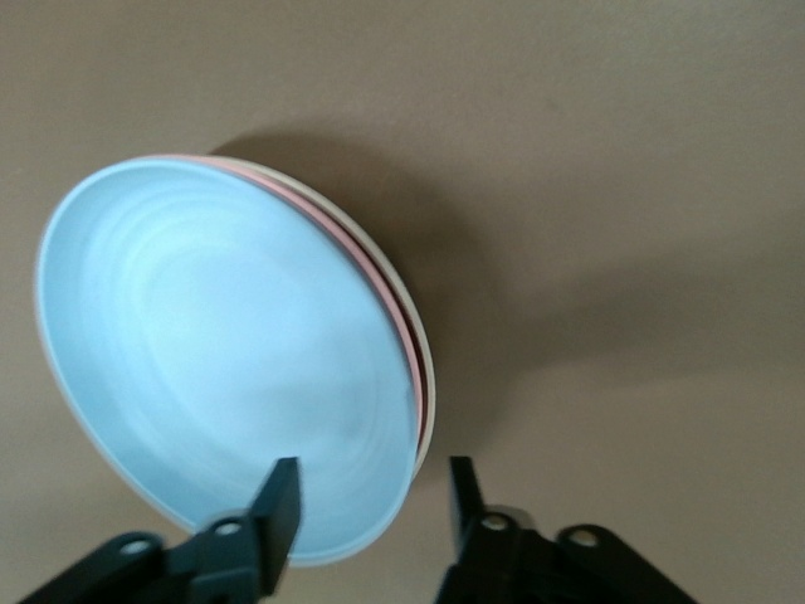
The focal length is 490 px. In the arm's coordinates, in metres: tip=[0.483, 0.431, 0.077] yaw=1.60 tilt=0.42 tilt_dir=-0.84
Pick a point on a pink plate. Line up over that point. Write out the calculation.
Pink plate: at (366, 271)
Going straight down, the gripper lands at: (407, 418)
Error right in the image ≈ -0.018 m
Error up in the image ≈ 0.058 m
Image right, in the arm's axes = (cos(yaw), sin(yaw)) = (cos(1.60), sin(1.60)) = (-0.029, 1.000)
Image up, in the arm's axes = (-sin(yaw), cos(yaw)) = (-1.000, -0.029)
Move = error right · image right + error up · image up = -0.018 · (-0.029, 1.000) + 0.058 · (-1.000, -0.029) = (-0.057, -0.020) m
New position = tip + move = (0.483, 0.431) + (-0.057, -0.020) = (0.426, 0.411) m
Distance to move = √((-0.057)² + (-0.020)²) = 0.060 m
Already lined up (within 0.02 m)? 0.060 ≥ 0.02, so no
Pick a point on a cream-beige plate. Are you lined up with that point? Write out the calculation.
Cream-beige plate: at (427, 365)
Going straight down, the gripper lands at: (407, 418)
Error right in the image ≈ 0.003 m
Error up in the image ≈ 0.016 m
Image right, in the arm's axes = (cos(yaw), sin(yaw)) = (cos(1.60), sin(1.60)) = (-0.029, 1.000)
Image up, in the arm's axes = (-sin(yaw), cos(yaw)) = (-1.000, -0.029)
Move = error right · image right + error up · image up = 0.003 · (-0.029, 1.000) + 0.016 · (-1.000, -0.029) = (-0.016, 0.003) m
New position = tip + move = (0.483, 0.431) + (-0.016, 0.003) = (0.467, 0.434) m
Distance to move = √((-0.016)² + 0.003²) = 0.016 m
Lined up (within 0.02 m)? 0.016 < 0.02, so yes
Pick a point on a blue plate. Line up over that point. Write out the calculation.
Blue plate: at (228, 365)
Going straight down, the gripper lands at: (407, 418)
Error right in the image ≈ -0.104 m
Error up in the image ≈ -0.005 m (as if seen from straight overhead; perspective puts the point's pixel above the landing spot)
Image right, in the arm's axes = (cos(yaw), sin(yaw)) = (cos(1.60), sin(1.60)) = (-0.029, 1.000)
Image up, in the arm's axes = (-sin(yaw), cos(yaw)) = (-1.000, -0.029)
Move = error right · image right + error up · image up = -0.104 · (-0.029, 1.000) + (-0.005) · (-1.000, -0.029) = (0.008, -0.104) m
New position = tip + move = (0.483, 0.431) + (0.008, -0.104) = (0.491, 0.327) m
Distance to move = √(0.008² + (-0.104)²) = 0.104 m
Already lined up (within 0.02 m)? 0.104 ≥ 0.02, so no
